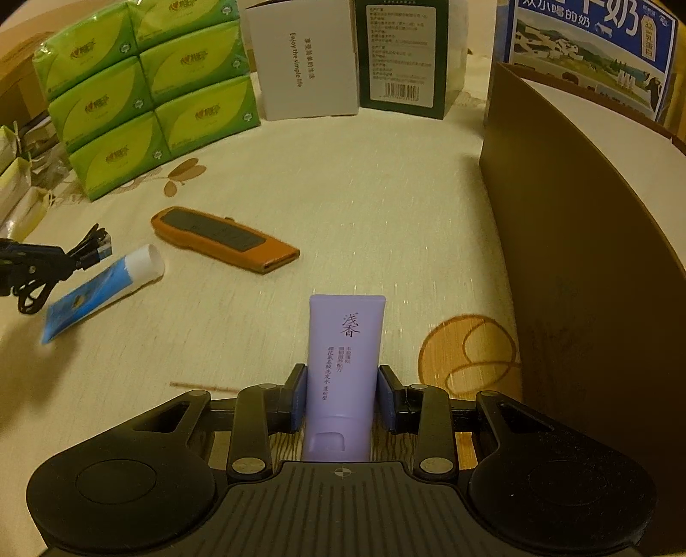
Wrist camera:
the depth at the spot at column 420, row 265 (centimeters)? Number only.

21.2

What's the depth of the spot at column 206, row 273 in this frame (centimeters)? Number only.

21.9

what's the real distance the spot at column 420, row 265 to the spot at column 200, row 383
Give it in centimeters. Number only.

15.8

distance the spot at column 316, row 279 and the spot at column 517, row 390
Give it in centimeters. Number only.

14.1

